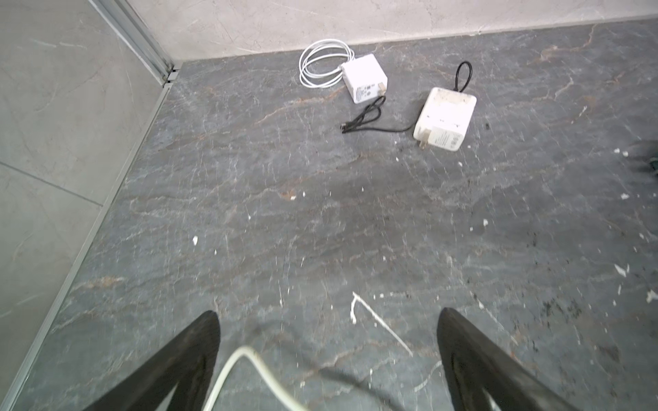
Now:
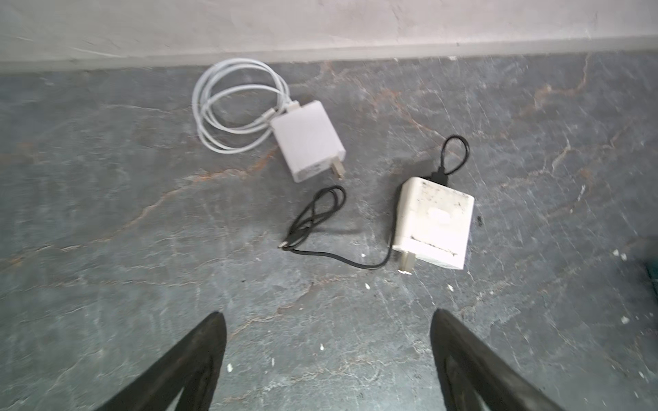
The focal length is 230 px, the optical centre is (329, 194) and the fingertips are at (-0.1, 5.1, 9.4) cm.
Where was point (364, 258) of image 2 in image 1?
[396, 143]
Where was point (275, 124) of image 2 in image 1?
[344, 66]
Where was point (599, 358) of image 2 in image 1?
[595, 219]
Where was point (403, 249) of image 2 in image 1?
[421, 125]
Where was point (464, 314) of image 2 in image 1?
[470, 180]
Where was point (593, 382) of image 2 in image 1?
[588, 235]
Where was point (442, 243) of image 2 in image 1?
[449, 119]
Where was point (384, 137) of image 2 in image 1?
[416, 80]
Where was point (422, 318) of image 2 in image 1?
[436, 179]
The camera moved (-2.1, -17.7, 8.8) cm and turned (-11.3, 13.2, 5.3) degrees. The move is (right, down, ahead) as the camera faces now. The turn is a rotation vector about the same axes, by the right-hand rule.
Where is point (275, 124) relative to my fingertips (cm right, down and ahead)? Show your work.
In image 1: (344, 66)
Lens distortion: small, but non-square pixels can throw off triangulation
Depth by eye: about 20.0 cm
Right of the camera: about -4.7 cm
Down from the camera: about -5.7 cm
From the fingertips = (right, down, depth) - fingertips = (-4.7, -5.7, 20.0) - (-0.1, 5.1, 9.4) = (-4.6, -10.8, 10.6) cm
If I closed now, would that point be between the fingertips? no
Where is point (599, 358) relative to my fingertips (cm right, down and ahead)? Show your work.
In image 1: (595, 219)
Lens distortion: small
With the camera's turn undone = (595, 219) rotated by (11.3, -13.2, -5.3) degrees = (496, 155)
Disparity in y = 155 - 358 = -203 px
Pixels from centre = 155 - 194 = -39 px
Depth = (focal length * move down - pixels from centre * move ahead) / disparity = (230 * (-17.7) - (-39) * 8.8) / (-203) = (-4071 - (-343.2)) / (-203) = -3727.8 / (-203) = 18.4 cm
Right of the camera: about 21.6 cm
Down from the camera: about 12.4 cm
From the fingertips = (right, down, depth) - fingertips = (21.6, 12.4, 18.4) - (-0.1, 5.1, 9.4) = (21.7, 7.3, 9.0) cm
If I closed now, would that point be between the fingertips? no
